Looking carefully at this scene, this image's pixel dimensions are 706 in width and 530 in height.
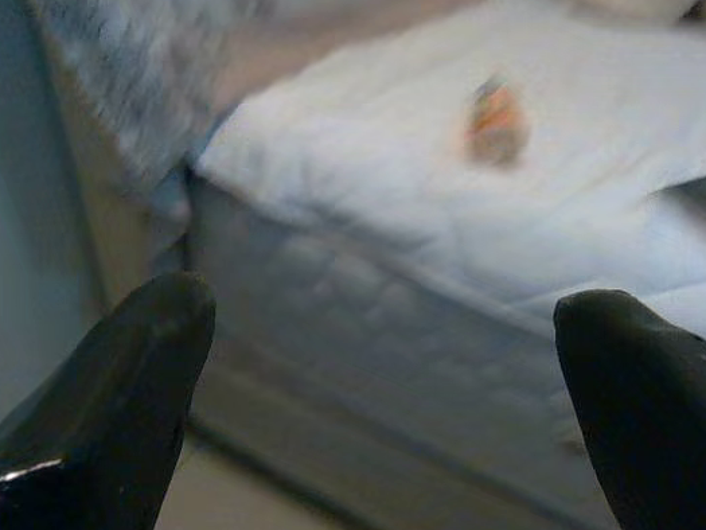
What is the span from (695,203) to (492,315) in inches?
9.25

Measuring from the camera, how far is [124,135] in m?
0.546

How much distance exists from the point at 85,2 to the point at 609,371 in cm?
57.4

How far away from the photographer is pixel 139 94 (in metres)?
0.546

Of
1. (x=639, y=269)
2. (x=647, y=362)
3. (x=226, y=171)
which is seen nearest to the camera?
(x=647, y=362)

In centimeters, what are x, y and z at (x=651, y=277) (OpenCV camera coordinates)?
(26.9, 1.2, 49.9)

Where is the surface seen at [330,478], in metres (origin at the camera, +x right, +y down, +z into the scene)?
(-0.035, 0.323, 0.837)

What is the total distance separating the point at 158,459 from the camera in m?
0.073

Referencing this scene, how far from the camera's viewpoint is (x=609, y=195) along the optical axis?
1.876ft

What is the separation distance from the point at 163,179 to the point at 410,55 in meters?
0.464

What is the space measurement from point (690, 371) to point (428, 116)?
0.647m

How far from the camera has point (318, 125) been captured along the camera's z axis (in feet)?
2.118

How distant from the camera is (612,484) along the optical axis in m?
0.083

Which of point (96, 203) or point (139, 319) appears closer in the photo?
point (139, 319)

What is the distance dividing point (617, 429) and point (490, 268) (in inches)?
18.45

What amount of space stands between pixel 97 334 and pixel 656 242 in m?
0.550

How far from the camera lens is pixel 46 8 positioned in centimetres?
49.1

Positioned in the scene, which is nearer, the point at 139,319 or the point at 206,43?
the point at 139,319

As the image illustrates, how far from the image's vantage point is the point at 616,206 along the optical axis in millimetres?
557

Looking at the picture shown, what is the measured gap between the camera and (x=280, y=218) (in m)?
0.621

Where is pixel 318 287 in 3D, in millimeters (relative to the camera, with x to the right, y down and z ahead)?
(-41, 26, 642)

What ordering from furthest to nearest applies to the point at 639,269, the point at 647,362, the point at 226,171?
1. the point at 226,171
2. the point at 639,269
3. the point at 647,362
